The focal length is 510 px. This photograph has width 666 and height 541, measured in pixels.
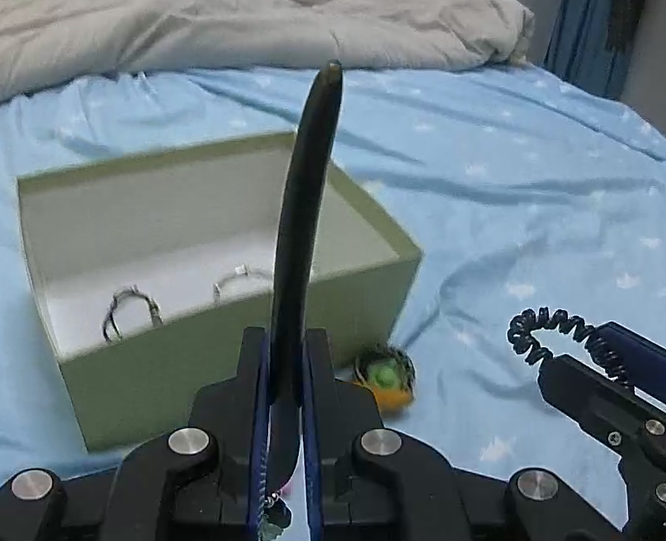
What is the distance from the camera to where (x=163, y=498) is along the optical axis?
0.069 metres

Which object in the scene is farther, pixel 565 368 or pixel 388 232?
pixel 388 232

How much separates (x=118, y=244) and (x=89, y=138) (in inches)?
8.96

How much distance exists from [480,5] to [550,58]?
5.185 feet

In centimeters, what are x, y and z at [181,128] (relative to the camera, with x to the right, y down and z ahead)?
(-19.3, -18.0, 61.2)

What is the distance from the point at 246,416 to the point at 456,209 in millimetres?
529

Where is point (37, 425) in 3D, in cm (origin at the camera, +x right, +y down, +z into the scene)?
(-19.3, 11.0, 28.9)

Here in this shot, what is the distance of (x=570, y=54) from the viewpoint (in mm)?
2247

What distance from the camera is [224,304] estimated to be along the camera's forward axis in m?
0.272

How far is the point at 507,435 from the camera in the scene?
1.182ft

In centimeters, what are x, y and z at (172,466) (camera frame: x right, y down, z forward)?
(-2.5, 3.2, 7.5)

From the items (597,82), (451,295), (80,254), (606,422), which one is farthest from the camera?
(597,82)

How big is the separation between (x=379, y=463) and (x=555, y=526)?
30mm

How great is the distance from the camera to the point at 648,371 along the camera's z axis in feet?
0.550

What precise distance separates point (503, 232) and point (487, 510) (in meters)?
0.525

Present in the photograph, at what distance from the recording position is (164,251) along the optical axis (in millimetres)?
442

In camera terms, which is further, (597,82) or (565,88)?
(597,82)

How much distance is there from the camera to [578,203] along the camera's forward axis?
0.645 metres

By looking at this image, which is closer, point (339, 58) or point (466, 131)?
point (466, 131)

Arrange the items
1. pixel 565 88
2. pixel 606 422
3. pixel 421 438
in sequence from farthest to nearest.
pixel 565 88 > pixel 421 438 > pixel 606 422

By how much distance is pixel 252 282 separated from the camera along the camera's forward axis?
1.444ft

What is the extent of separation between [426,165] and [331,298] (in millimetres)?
382

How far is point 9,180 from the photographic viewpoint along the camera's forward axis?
474 mm
